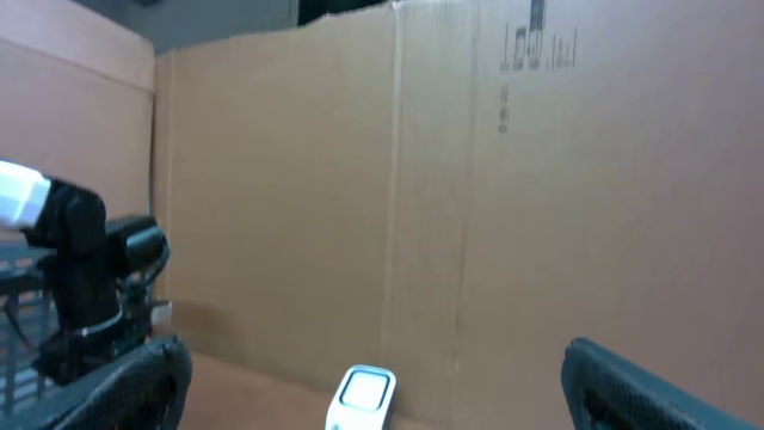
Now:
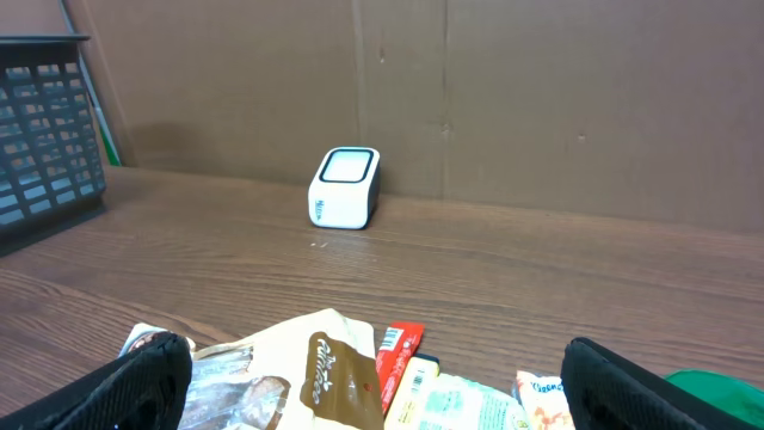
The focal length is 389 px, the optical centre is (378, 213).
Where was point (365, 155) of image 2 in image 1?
[383, 380]
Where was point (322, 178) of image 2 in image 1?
[342, 400]
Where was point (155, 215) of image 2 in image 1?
hidden
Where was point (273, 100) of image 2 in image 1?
[307, 310]
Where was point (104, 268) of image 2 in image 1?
out of view
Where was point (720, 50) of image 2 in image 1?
[688, 339]
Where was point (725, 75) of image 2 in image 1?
[697, 360]
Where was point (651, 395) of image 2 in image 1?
on the gripper
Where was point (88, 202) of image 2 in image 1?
hidden
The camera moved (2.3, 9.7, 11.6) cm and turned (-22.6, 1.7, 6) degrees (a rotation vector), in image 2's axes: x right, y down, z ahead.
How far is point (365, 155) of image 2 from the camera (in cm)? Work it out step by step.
In image 1: (383, 380)
Lens distortion: small
With the camera's turn undone = (383, 380) rotated by (22.6, -1.7, -6) degrees = (380, 217)
Parallax in y = 217 - 155 = 62 px
Pixels from centre = 217 - 213 = 4 px
Depth = (focal length · move down - pixels from centre · move ahead) / parallax = (389 · 9.7 - 4 · 11.6) / 62 = (3773.3 - 46.4) / 62 = 3726.9 / 62 = 60.1 cm
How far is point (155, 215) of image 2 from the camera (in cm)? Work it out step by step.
In image 1: hidden, so can't triangulate
Depth ≈ 64.9 cm
